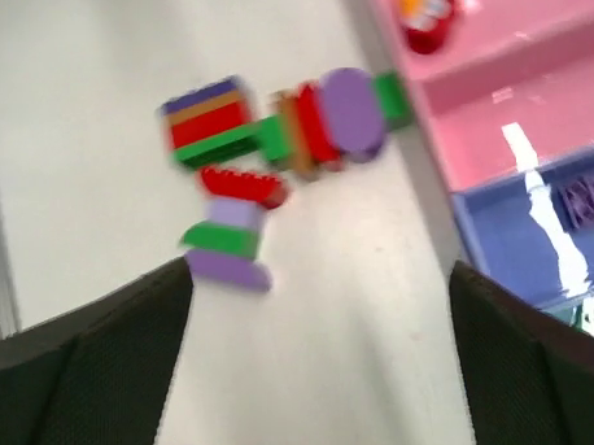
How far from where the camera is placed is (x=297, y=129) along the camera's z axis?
1.179ft

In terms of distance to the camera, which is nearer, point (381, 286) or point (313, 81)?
point (381, 286)

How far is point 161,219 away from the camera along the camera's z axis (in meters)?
0.41

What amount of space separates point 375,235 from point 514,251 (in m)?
0.10

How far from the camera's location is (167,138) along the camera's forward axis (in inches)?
15.28

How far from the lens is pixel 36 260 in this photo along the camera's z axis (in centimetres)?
44.0

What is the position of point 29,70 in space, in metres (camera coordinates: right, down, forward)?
(-0.242, -0.137, 0.476)

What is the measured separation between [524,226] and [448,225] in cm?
5.1

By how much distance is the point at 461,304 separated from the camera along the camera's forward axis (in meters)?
0.13

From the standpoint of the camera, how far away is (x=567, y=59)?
326 mm

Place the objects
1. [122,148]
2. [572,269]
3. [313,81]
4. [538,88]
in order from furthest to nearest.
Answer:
[122,148], [313,81], [538,88], [572,269]

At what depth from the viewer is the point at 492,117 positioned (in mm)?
350

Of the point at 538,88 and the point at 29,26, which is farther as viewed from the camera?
the point at 29,26

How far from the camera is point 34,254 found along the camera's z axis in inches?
17.40

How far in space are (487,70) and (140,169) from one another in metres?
0.28

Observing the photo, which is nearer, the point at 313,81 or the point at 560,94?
the point at 560,94

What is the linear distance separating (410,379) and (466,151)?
0.537ft

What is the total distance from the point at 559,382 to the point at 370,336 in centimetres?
28.8

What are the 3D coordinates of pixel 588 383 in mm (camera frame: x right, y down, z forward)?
(39, 21, 64)

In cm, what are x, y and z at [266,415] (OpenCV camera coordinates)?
(-2.1, 13.8, 36.6)

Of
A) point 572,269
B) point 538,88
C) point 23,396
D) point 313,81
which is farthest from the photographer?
point 313,81

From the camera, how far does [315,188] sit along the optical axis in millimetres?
382
